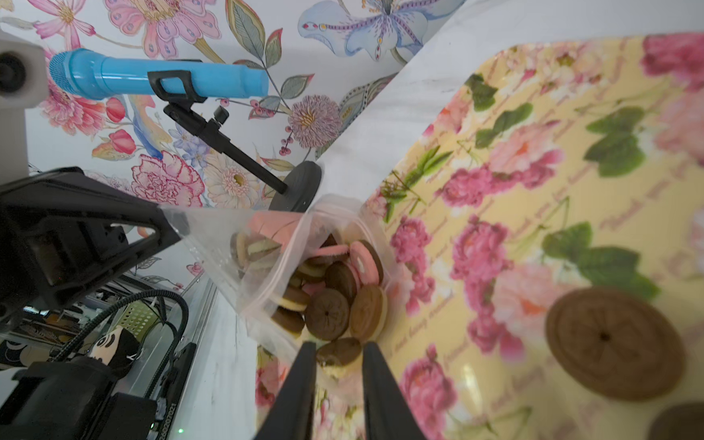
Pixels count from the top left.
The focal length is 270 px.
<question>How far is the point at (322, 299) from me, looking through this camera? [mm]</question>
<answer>156 millimeters or so.</answer>
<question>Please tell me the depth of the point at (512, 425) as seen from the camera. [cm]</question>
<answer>I'd say 10.1 centimeters.</answer>
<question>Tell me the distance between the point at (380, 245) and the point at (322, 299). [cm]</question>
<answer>Roughly 5.9 centimeters.</answer>
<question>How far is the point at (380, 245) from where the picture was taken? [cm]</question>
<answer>Maybe 19.4 centimeters.</answer>
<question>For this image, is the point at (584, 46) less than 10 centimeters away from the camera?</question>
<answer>no</answer>
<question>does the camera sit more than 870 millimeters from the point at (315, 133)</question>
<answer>no</answer>
